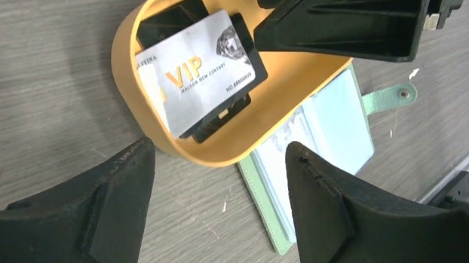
forward gap from the jaw tips along the tool axis to the silver VIP credit card at pixel (198, 71) = 7.0 cm.
the silver VIP credit card at pixel (198, 71) left/right from fingers = Left by 1.5 cm.
the orange oval tray at pixel (131, 87) left-right offset from the fingertips = Left by 4.4 cm.
